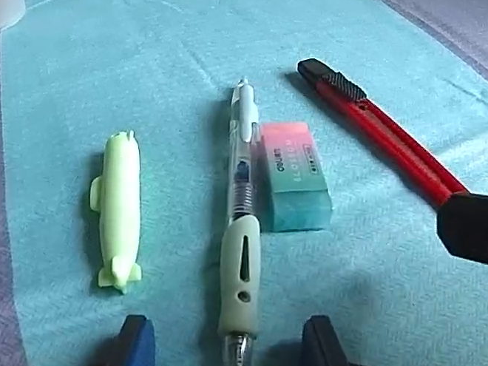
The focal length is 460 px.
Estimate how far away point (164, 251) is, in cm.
14.4
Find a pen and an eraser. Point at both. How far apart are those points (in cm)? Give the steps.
Pen: at (242, 236), depth ≈ 13.6 cm
Eraser: at (296, 184), depth ≈ 15.1 cm
Gap across the image ≈ 2.5 cm
Depth gap = 15.1 - 13.6 = 1.5 cm
Straight-line distance = √(gap across the image² + depth gap²) = √(2.5² + 1.5²) = 2.9 cm
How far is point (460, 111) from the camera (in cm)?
20.0
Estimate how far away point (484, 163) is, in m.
0.175
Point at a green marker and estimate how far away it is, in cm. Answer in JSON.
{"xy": [118, 214], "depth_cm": 14.0}
